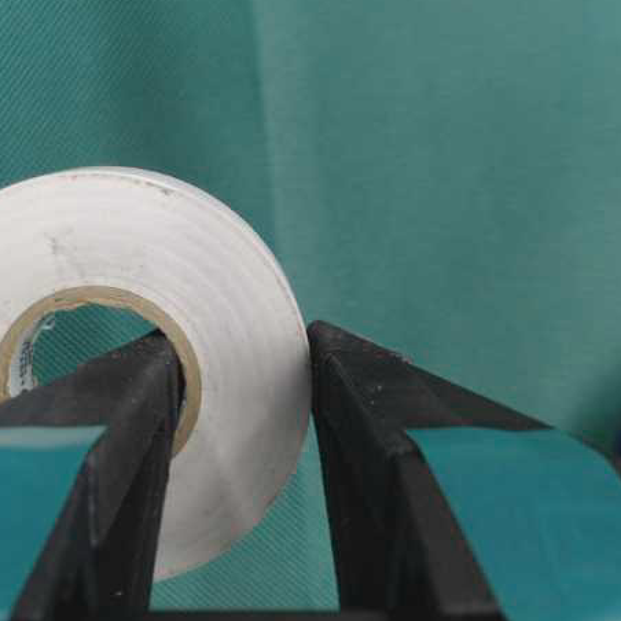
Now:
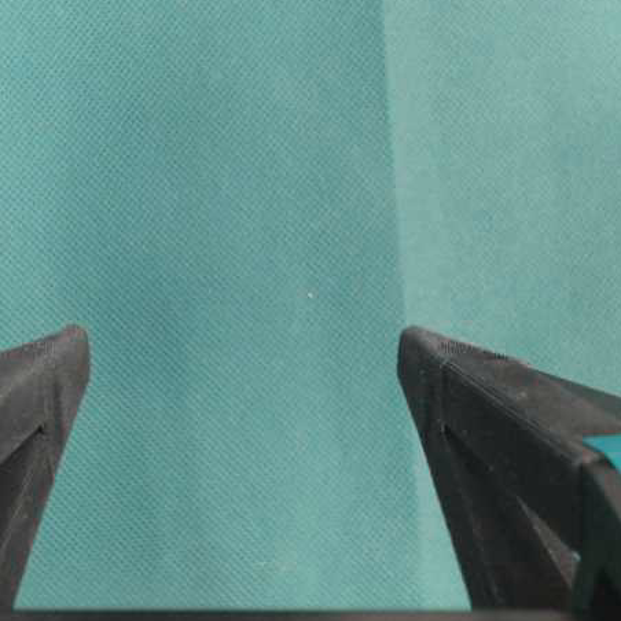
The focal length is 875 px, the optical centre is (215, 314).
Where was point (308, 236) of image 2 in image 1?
hidden
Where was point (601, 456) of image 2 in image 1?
on the gripper
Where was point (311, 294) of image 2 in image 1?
hidden
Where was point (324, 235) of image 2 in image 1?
hidden
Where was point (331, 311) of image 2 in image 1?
hidden
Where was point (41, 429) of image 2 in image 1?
on the gripper
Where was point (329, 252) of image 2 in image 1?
hidden
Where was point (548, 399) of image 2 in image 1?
on the gripper
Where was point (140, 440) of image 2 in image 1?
hidden
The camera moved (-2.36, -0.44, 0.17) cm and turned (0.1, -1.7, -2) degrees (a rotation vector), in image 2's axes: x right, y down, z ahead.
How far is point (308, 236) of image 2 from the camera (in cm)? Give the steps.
In image 1: hidden, so can't triangulate
Estimated depth ≈ 22.2 cm
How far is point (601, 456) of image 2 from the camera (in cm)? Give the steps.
In image 1: it moves with the camera, so can't triangulate
Estimated depth ≈ 9.5 cm
